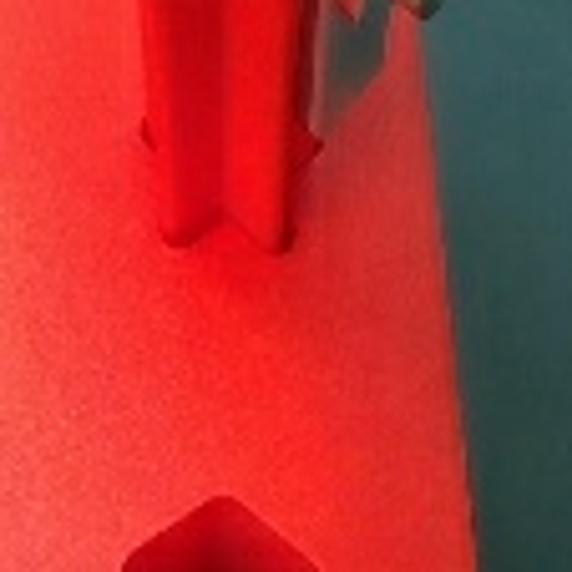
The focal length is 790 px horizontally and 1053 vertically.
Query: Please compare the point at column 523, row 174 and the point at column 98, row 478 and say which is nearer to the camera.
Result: point at column 98, row 478
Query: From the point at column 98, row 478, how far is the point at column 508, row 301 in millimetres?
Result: 122
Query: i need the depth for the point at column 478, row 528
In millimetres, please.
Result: 189
